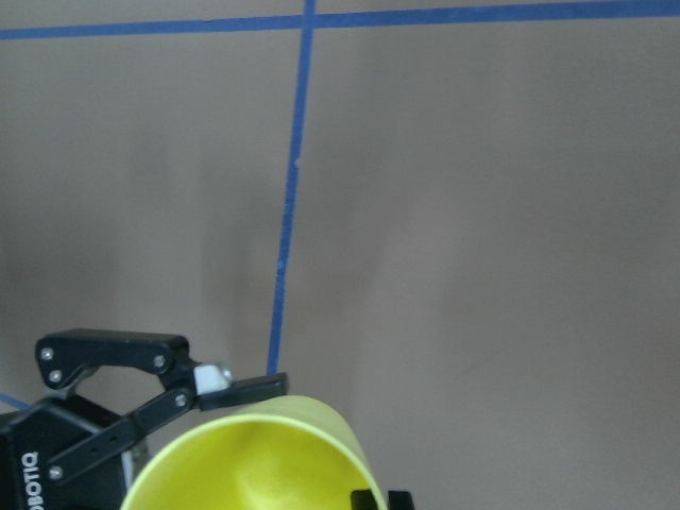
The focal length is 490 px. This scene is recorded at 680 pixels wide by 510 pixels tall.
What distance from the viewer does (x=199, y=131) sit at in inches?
16.52

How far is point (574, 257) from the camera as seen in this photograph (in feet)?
1.01

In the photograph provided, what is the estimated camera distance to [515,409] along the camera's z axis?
331 mm

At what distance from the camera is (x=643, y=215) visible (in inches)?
11.48

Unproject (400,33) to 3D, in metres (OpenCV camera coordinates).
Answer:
(0.042, -0.154, 0.342)

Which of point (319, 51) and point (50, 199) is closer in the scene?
point (319, 51)

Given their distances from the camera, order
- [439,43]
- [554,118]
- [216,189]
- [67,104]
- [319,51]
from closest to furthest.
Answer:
[554,118], [439,43], [319,51], [216,189], [67,104]

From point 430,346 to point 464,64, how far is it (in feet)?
0.64

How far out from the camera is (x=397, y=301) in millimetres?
359

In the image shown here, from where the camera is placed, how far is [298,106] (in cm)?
37.9

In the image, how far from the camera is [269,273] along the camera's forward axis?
1.321 feet

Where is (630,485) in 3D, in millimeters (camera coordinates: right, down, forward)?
(182, 146, 306)

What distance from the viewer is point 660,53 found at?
28.1cm

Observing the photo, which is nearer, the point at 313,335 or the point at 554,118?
the point at 554,118

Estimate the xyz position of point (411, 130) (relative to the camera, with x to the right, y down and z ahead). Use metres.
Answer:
(0.050, -0.087, 0.345)

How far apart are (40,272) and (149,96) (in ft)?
0.77

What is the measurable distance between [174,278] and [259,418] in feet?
1.05

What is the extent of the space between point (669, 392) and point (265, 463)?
0.24 meters

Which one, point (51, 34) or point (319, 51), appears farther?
point (51, 34)

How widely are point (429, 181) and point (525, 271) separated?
0.09m

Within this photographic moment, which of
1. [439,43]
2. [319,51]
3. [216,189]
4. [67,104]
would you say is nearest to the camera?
[439,43]

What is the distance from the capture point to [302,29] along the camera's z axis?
14.67 inches

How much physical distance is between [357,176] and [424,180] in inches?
2.00
